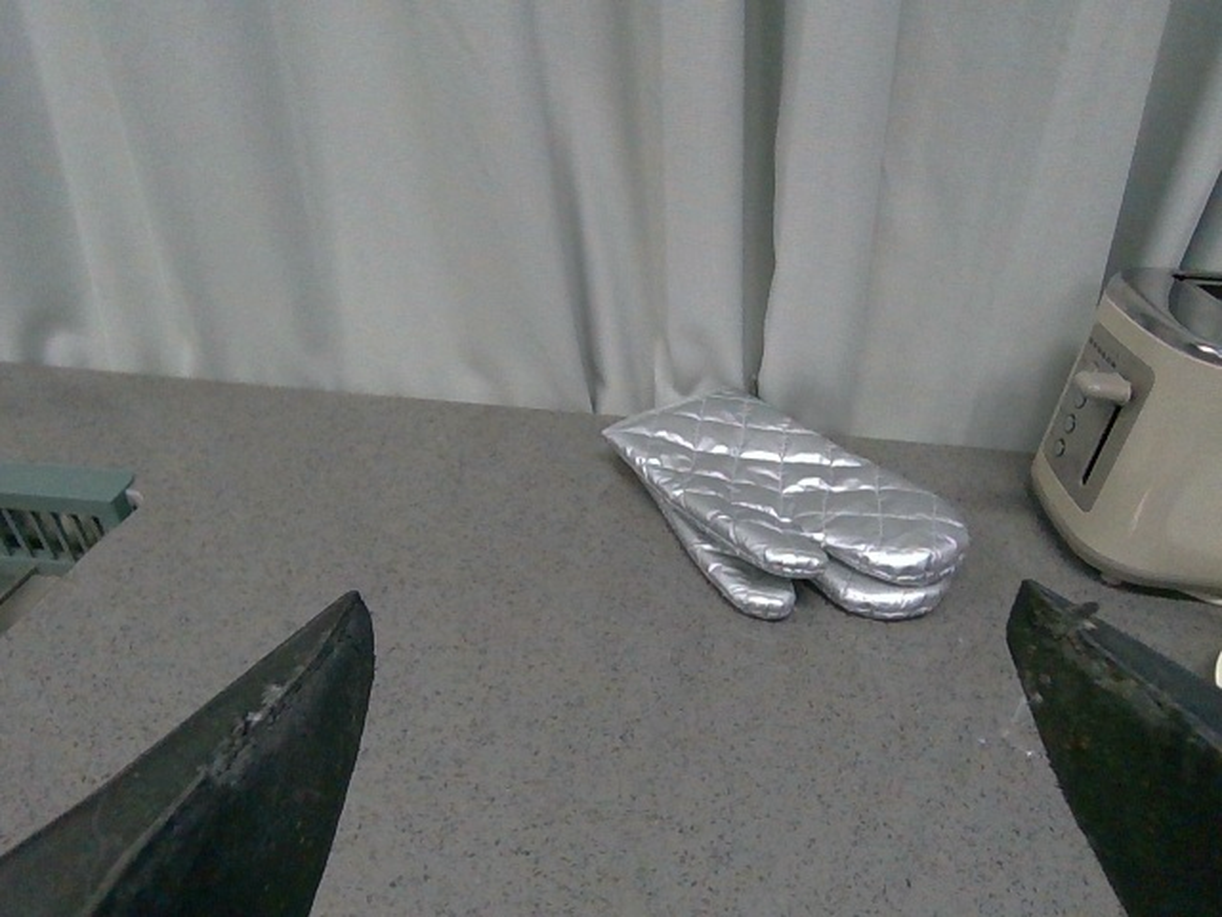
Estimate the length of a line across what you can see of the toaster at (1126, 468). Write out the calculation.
Real size ≈ 21.4 cm
Endpoints: (1126, 272), (1126, 581)
Size in the image = 581 − 272 = 309 px
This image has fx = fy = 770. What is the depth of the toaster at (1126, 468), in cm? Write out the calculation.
Depth = focal length × real size / size in the image = 770 × 21.4 / 309 = 53.3 cm
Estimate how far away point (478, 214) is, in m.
0.637
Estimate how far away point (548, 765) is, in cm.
40.4
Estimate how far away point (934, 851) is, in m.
0.368
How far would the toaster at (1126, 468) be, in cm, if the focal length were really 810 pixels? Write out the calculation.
Depth = focal length × real size / size in the image = 810 × 21.4 / 309 = 56.1 cm
